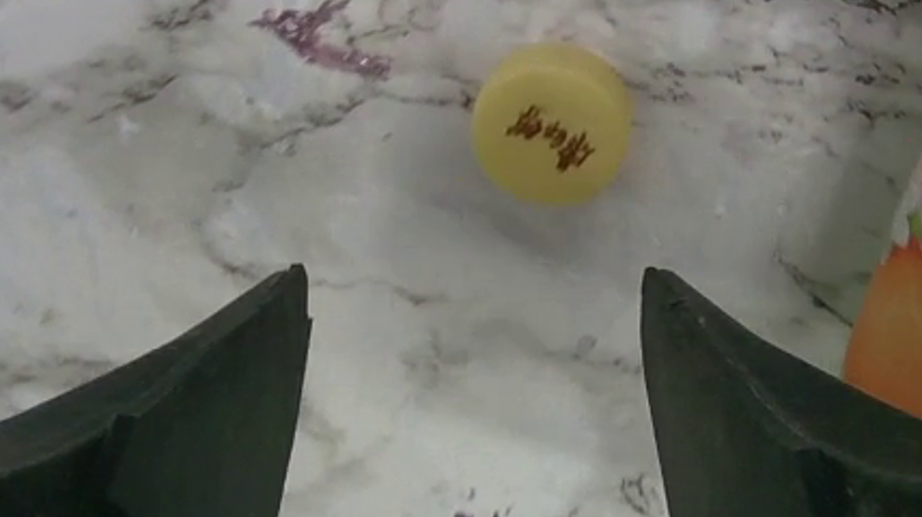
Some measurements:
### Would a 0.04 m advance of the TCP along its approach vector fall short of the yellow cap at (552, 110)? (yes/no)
No

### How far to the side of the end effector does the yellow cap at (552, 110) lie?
Right by 1.5 cm

